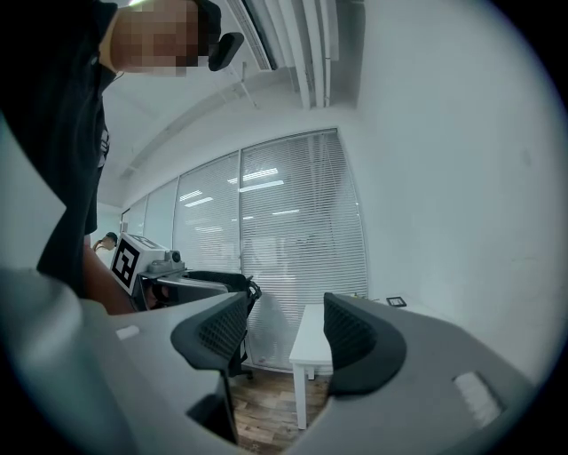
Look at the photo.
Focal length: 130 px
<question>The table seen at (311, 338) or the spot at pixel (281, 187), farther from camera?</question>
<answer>the spot at pixel (281, 187)</answer>
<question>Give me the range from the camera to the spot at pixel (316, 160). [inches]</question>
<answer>47.8 inches</answer>
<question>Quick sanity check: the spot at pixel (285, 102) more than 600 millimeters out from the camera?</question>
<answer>yes</answer>
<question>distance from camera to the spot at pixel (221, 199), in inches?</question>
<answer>55.7 inches</answer>
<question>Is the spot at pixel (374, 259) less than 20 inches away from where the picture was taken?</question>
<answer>no</answer>
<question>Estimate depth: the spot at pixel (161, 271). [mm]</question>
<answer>144 millimeters</answer>
